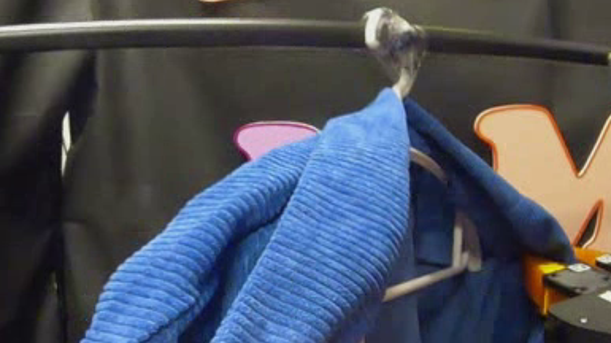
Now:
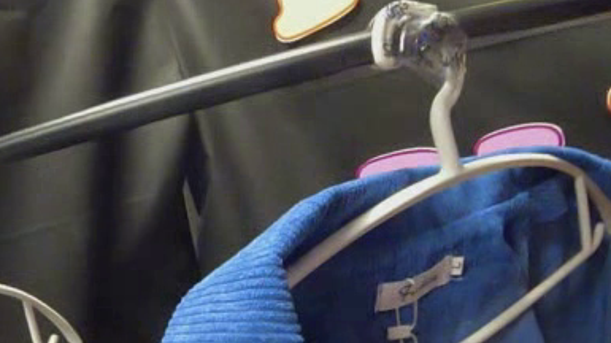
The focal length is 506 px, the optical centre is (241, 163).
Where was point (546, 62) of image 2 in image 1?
[431, 75]
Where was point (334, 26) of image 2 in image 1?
out of view
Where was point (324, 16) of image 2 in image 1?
out of view
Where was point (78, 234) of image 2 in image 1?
out of view
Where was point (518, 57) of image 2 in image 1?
hidden
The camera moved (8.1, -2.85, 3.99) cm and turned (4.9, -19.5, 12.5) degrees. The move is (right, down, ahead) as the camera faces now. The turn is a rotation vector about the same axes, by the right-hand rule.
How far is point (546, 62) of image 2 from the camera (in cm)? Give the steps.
Same point in image 1: (431, 75)
Lens distortion: too large to triangulate
Depth by eye ≈ 54.1 cm
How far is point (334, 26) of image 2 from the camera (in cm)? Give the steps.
Same point in image 1: out of view, so can't triangulate
Depth by eye ≈ 70.8 cm
